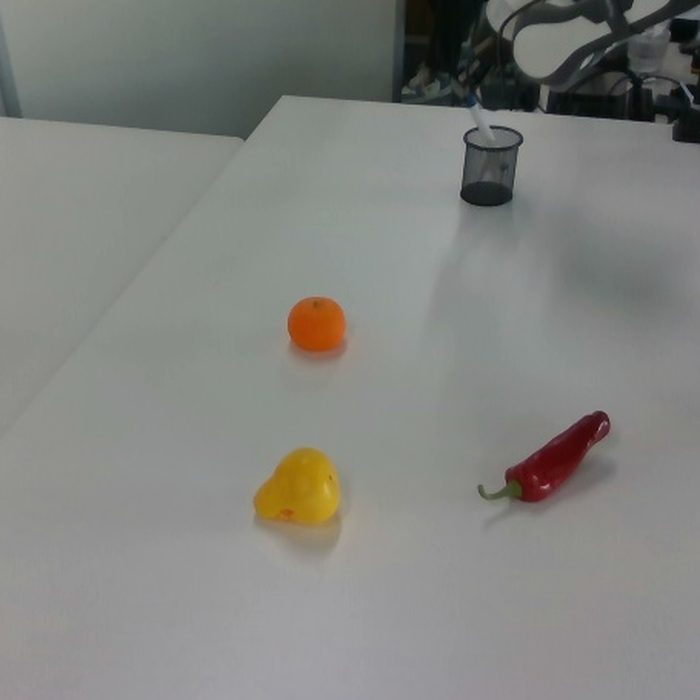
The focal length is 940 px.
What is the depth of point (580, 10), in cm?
107.9
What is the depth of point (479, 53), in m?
1.339
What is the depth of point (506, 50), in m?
1.310
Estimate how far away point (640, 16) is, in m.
1.032
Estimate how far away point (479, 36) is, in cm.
132.8
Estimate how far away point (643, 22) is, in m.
1.035
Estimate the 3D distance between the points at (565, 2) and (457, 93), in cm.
32.1
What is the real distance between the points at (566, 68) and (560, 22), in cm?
5.7
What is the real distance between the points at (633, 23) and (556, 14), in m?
0.096
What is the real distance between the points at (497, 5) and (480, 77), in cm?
14.2
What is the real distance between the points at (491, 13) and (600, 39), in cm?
23.4
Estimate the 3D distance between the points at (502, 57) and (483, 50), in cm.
2.8
